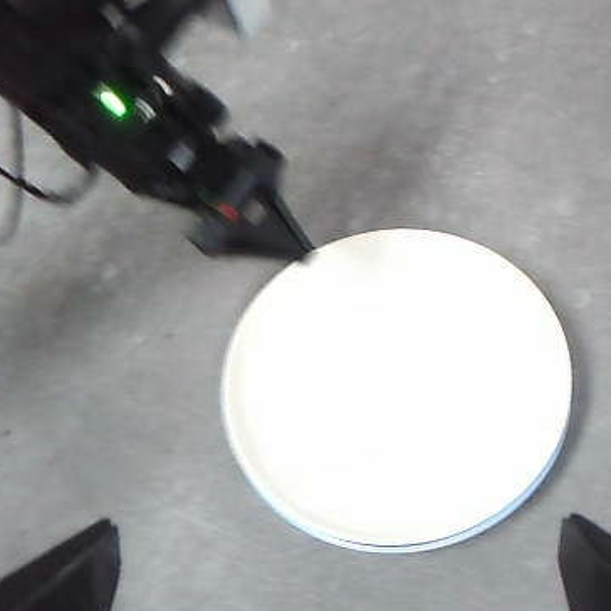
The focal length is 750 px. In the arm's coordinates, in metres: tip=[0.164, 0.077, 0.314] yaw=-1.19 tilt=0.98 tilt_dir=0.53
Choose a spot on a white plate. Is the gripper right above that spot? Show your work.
White plate: pixel (398, 375)
Going straight down, the gripper lands: below the picture
Gap right in the picture ≈ -0.021 m
Gap up in the picture ≈ 0.216 m
Picture right, in the arm's axes = (cos(yaw), sin(yaw)) = (cos(-1.19), sin(-1.19)) = (0.372, -0.928)
Picture up, in the arm's axes = (-sin(yaw), cos(yaw)) = (0.928, 0.372)
Move = gap right × picture right + gap up × picture up = -0.021 × (0.372, -0.928) + 0.216 × (0.928, 0.372) = (0.193, 0.100) m
New position = tip + move = (0.164, 0.077) + (0.193, 0.100) = (0.357, 0.177) m
Distance to move = √(0.193² + 0.100²) = 0.217 m
Lined up (within 0.02 m)? 0.217 ≥ 0.02, so no
